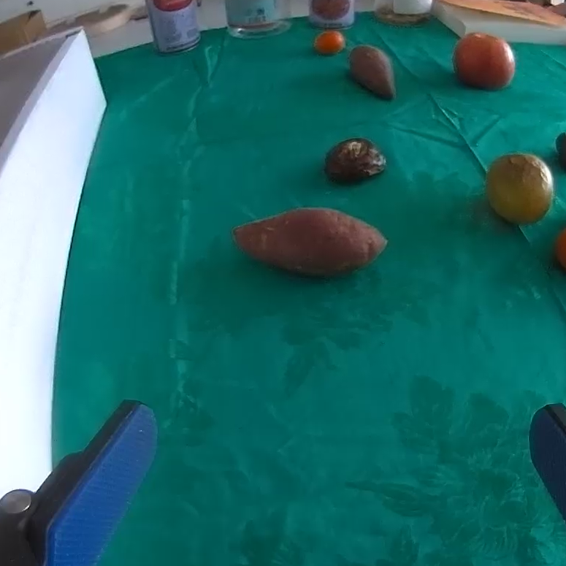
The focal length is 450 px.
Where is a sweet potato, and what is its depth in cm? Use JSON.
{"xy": [310, 248], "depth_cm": 26.0}
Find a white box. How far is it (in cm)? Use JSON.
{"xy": [4, 247], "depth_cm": 19.5}
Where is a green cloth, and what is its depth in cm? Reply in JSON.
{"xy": [347, 451], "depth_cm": 21.3}
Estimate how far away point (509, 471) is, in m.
0.203
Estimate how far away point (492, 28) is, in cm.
52.8
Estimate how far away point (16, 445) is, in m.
0.167
